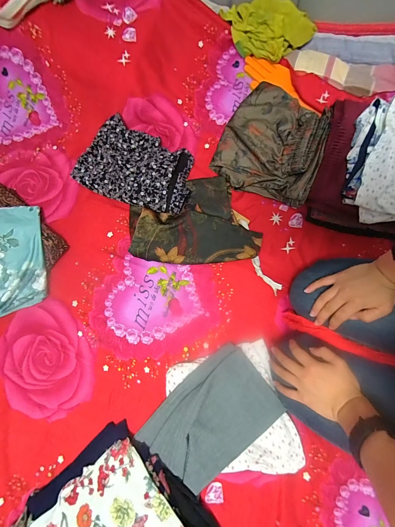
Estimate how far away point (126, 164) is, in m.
0.585
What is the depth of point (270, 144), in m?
0.578
